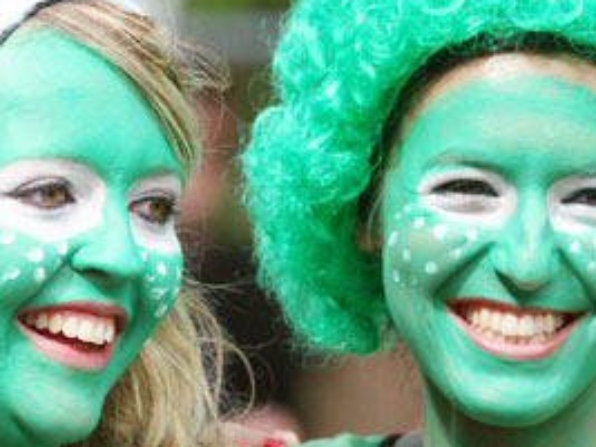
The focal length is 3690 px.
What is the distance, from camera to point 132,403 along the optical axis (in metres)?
5.21

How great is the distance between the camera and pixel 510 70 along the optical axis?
503cm

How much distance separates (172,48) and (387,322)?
1.09m

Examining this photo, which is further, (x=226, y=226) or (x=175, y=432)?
(x=226, y=226)

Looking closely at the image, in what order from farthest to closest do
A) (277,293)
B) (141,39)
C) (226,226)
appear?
(226,226)
(277,293)
(141,39)

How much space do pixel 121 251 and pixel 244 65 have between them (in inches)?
361

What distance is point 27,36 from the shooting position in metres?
4.59

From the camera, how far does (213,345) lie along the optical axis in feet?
18.2

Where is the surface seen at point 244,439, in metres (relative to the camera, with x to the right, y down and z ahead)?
(-0.09, 0.34, 5.90)

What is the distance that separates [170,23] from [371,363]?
850cm

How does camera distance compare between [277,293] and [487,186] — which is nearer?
[487,186]

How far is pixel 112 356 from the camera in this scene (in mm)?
4735

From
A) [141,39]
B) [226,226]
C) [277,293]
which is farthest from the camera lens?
[226,226]

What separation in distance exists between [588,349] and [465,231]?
0.24 m

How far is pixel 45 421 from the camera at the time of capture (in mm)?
4592

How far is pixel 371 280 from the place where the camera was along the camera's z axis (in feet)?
18.7

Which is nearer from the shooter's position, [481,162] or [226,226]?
[481,162]

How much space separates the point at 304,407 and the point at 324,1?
9.07 metres

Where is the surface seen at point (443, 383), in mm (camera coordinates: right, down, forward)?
(201, 221, 5102)

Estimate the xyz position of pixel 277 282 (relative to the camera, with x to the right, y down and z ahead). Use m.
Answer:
(-0.03, 0.09, 5.89)

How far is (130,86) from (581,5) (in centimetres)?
66

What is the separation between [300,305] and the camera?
5859mm

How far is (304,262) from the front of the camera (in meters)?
5.72
